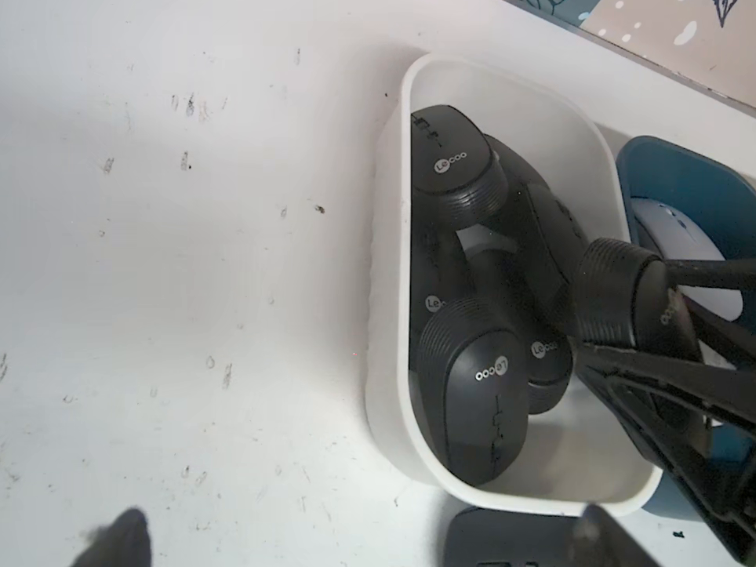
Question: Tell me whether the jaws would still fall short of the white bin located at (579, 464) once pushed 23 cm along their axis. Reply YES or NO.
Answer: NO

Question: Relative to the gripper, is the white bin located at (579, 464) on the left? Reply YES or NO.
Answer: NO

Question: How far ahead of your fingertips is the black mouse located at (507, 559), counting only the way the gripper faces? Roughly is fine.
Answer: 0.10 m

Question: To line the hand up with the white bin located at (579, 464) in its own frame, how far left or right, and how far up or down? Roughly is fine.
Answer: Right 0.13 m / down 0.16 m

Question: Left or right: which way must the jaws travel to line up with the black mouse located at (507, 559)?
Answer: Right

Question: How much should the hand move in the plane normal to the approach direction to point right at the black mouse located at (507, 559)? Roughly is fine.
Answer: Right 0.07 m / down 0.17 m

